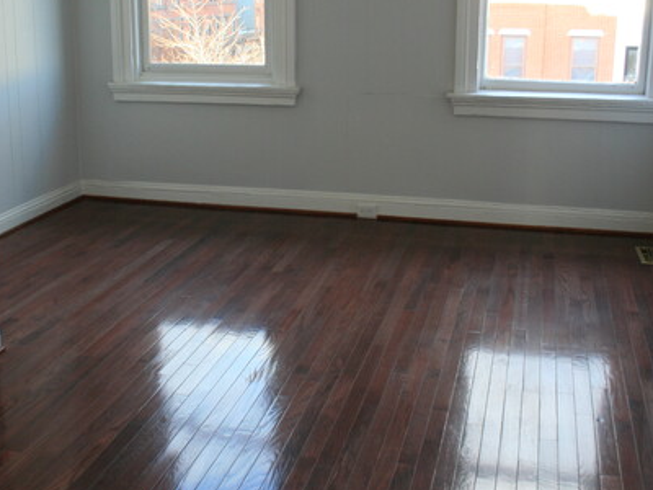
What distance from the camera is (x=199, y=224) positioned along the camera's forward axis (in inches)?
214

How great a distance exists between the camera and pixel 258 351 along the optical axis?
143 inches

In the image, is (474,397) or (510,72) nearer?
(474,397)

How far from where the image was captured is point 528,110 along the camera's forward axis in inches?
205

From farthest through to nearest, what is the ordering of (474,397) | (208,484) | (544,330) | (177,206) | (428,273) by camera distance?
1. (177,206)
2. (428,273)
3. (544,330)
4. (474,397)
5. (208,484)

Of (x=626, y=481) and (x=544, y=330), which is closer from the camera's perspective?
(x=626, y=481)

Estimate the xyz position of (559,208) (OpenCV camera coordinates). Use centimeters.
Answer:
(129, -21, 534)

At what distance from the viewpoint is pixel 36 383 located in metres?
3.30

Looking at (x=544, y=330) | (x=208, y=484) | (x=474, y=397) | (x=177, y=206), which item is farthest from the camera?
(x=177, y=206)

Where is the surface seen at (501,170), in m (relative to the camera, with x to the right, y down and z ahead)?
(0.98, -0.42, 5.37)

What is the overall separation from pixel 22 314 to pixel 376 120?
2418 millimetres

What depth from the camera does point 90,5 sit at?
564 centimetres

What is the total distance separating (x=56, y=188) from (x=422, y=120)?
7.40ft

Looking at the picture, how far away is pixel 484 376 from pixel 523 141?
7.15 feet

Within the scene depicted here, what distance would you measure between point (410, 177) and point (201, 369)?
7.92 feet

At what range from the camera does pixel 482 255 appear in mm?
4916

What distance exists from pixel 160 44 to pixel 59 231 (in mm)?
1340

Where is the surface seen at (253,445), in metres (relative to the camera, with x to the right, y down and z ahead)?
(-0.23, 0.62, 2.91)

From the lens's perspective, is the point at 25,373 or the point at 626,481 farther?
the point at 25,373

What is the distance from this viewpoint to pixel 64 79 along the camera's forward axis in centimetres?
568

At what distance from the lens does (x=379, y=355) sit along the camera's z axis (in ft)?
11.9

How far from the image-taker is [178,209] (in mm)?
5759

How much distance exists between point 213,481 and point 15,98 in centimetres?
323
